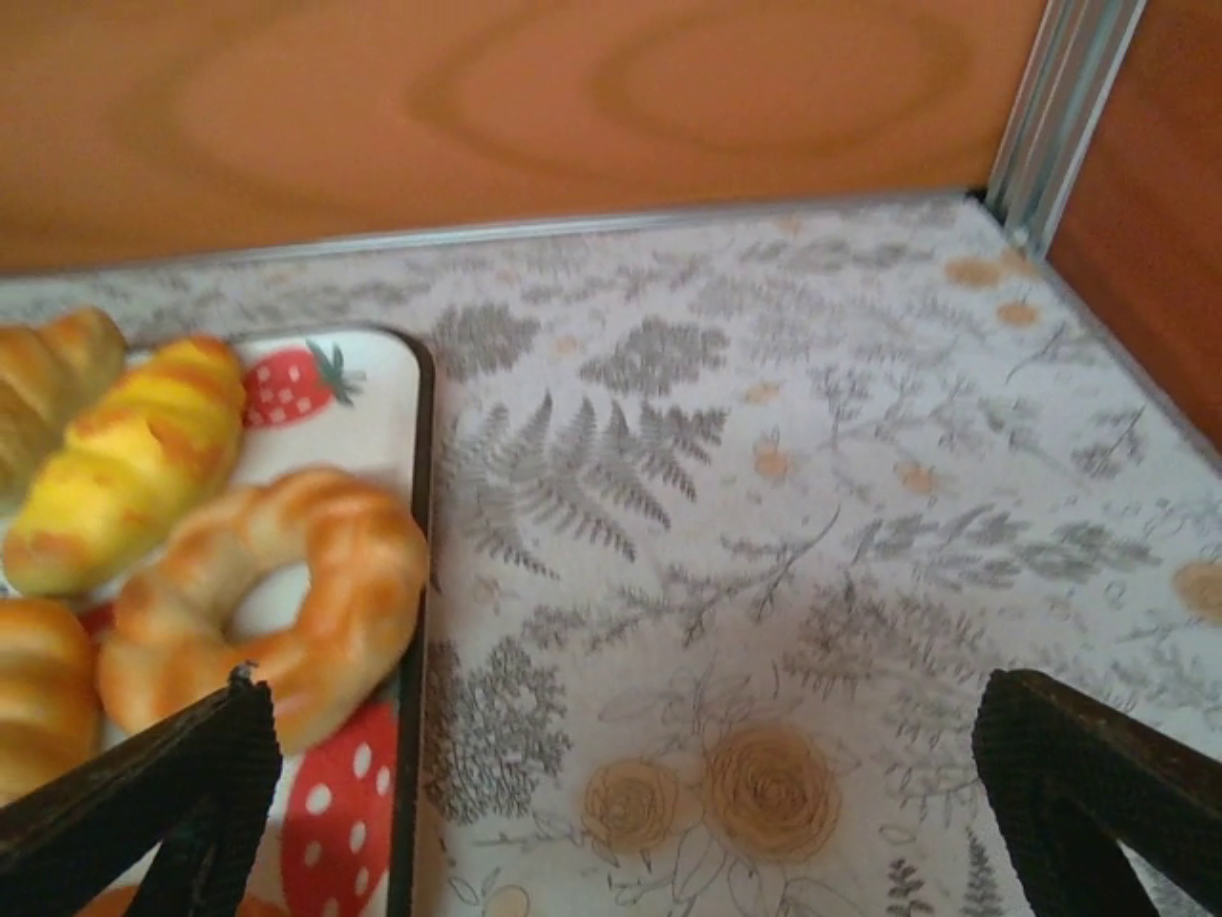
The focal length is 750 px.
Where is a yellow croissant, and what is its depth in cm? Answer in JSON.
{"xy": [125, 469], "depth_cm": 26.7}
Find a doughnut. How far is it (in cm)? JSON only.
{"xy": [268, 593], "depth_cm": 26.3}
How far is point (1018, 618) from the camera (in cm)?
25.0
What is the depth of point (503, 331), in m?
0.375
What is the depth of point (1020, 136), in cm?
45.5
